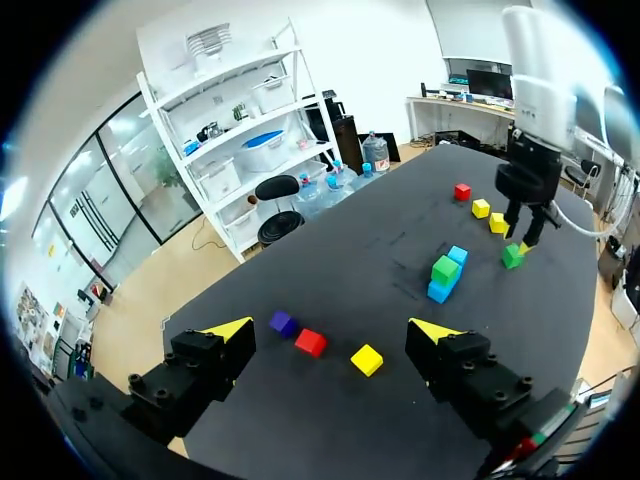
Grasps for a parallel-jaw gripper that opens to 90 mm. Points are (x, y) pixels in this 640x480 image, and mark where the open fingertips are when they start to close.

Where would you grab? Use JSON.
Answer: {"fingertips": [[275, 340], [294, 313]]}

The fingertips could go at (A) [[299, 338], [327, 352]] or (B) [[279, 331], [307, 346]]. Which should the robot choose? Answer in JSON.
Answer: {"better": "A", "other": "finger_hits_object"}

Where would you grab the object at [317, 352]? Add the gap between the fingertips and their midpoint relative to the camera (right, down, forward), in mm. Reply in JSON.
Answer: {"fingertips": [[297, 354], [328, 334]], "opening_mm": 56, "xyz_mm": [-25, 150, 289]}

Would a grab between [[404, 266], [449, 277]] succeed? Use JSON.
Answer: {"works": false, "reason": "finger_hits_object"}

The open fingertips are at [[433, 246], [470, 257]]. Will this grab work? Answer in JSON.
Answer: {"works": false, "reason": "slips"}

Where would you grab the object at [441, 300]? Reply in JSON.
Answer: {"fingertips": [[432, 260], [468, 279]]}

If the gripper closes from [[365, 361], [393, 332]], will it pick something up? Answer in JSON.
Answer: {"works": false, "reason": "finger_hits_object"}

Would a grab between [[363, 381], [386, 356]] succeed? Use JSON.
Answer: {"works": true}

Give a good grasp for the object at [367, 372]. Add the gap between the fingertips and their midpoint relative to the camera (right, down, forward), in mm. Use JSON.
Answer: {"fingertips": [[353, 375], [381, 349]], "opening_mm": 52, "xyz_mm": [52, 160, 249]}

